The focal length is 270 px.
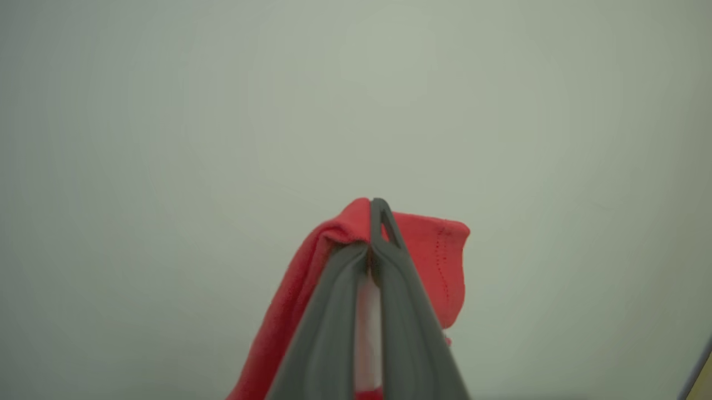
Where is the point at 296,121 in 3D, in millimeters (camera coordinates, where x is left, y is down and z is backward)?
(84, -111, -400)

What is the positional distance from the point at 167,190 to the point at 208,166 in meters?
0.07

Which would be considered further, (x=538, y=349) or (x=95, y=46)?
(x=538, y=349)

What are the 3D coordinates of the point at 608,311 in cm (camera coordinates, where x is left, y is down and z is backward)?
(-53.1, 23.9, -56.1)

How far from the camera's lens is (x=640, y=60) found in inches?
18.30

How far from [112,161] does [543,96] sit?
664mm

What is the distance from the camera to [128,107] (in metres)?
0.35

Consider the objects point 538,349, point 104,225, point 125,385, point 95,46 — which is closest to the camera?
point 95,46

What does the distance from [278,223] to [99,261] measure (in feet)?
0.86

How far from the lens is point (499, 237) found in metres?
0.50

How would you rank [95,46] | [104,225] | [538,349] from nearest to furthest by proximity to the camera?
[95,46], [104,225], [538,349]

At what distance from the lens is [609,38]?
1.476ft

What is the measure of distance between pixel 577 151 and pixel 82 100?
76.3 cm

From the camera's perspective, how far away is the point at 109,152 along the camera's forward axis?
1.187 feet

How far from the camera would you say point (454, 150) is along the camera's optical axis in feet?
1.50

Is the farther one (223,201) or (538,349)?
(538,349)

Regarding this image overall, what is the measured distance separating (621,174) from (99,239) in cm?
87.9

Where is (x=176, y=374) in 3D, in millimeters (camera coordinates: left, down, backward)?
(306, 302, -462)

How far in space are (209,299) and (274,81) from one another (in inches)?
13.85

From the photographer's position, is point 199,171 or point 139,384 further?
point 139,384

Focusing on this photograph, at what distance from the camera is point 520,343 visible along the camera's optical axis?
54.6 centimetres

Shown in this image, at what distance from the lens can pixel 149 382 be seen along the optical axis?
45.6cm

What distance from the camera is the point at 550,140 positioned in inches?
18.81
